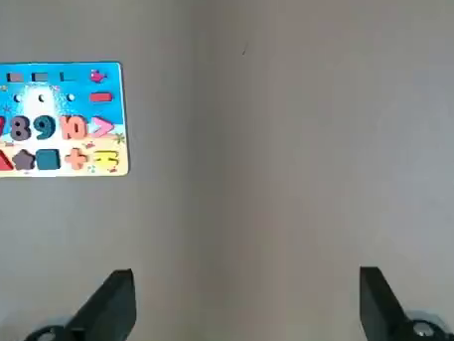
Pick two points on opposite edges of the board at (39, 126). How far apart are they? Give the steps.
True size ≈ 18.1 cm
Edge pixels: (38, 63), (40, 176)
Size in pixels = √((40 − 38)² + (176 − 63)²) = 113 px
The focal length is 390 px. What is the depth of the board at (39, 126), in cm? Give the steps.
Distance from the camera = focal length × true size / size in pixels = 390 × 18.1 / 113 = 62.5 cm
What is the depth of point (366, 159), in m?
0.613
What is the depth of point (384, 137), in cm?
60.7
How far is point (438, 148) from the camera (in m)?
0.609
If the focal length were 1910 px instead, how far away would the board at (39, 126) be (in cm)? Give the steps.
Distance from the camera = focal length × true size / size in pixels = 1910 × 18.1 / 113 = 305.9 cm
